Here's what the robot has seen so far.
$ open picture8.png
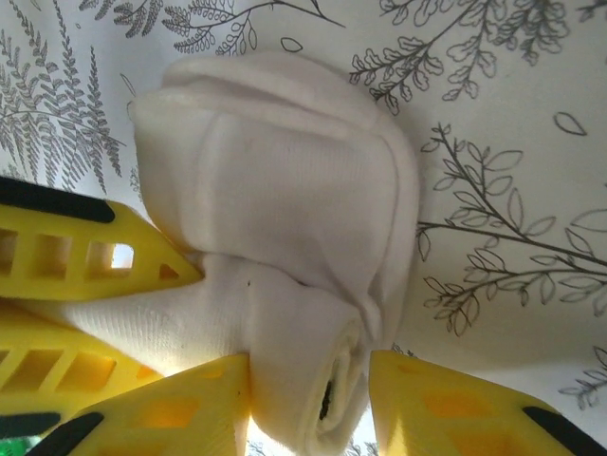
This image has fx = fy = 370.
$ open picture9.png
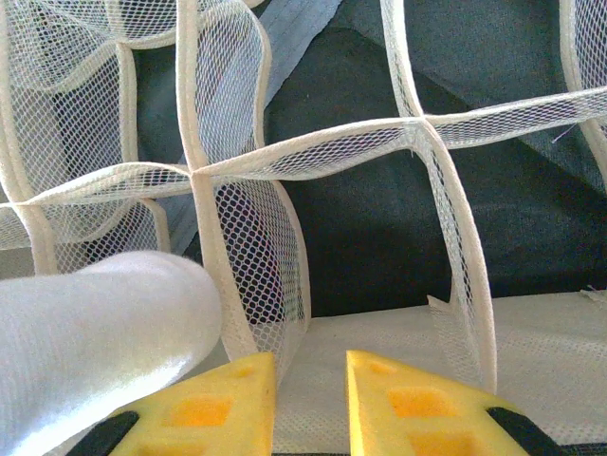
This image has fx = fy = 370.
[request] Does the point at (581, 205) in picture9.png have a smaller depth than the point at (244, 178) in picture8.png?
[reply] No
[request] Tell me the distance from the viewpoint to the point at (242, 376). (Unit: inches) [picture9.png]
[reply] Roughly 3.0 in
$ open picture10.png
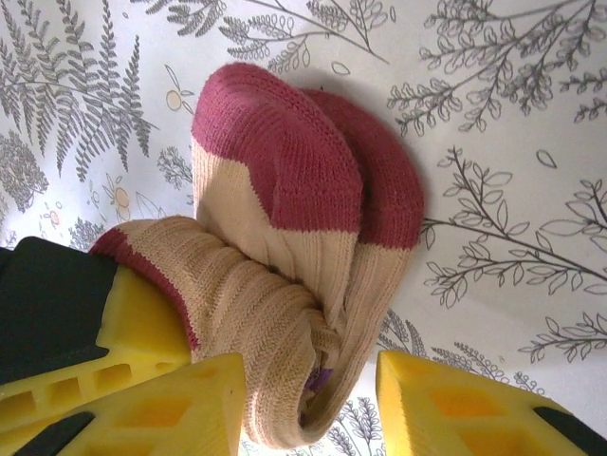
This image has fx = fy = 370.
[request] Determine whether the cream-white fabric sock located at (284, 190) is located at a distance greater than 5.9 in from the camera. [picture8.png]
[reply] No
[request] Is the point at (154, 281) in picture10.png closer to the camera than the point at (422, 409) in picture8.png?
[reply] No
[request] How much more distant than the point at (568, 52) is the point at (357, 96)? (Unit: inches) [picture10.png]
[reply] Roughly 1.1 in
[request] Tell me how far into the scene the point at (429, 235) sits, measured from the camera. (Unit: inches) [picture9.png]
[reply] Roughly 6.8 in
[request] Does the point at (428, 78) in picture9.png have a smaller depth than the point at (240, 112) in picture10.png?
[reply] No
